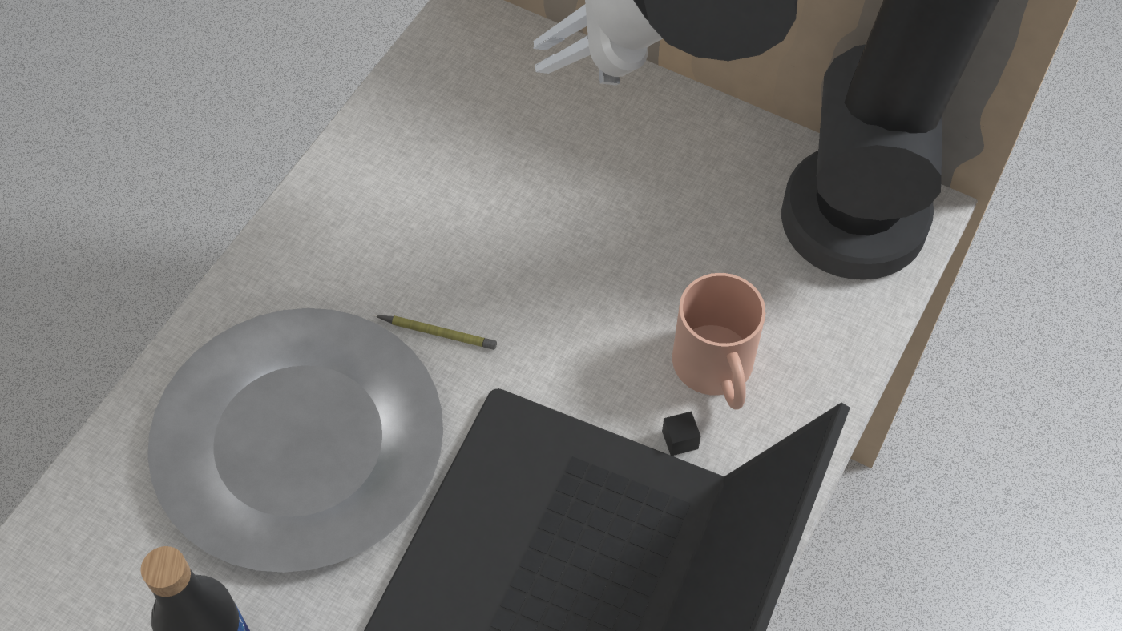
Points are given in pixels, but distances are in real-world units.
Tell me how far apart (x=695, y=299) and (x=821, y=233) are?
0.510 feet

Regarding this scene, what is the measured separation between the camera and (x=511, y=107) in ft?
4.876

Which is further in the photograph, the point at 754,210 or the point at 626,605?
the point at 754,210

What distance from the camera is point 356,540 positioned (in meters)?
1.225

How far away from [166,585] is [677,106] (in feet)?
2.475

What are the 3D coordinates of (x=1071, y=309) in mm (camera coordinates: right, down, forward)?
(732, -9, 2080)

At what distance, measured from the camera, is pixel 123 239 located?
7.007 ft

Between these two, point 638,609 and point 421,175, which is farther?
point 421,175

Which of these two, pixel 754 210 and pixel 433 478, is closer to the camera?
pixel 433 478

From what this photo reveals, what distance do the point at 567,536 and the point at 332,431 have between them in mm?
233

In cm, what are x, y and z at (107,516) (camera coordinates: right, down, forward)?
(-39.1, 17.4, 125.0)

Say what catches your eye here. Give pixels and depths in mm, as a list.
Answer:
- pen [439, 331]: 1338 mm
- mug [723, 322]: 1341 mm

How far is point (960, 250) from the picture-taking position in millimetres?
1502

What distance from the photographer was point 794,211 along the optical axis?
1.377 m

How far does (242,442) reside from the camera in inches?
50.52

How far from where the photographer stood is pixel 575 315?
1357 mm

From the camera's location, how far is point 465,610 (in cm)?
119.6

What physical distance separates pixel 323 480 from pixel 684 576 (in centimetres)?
32.5
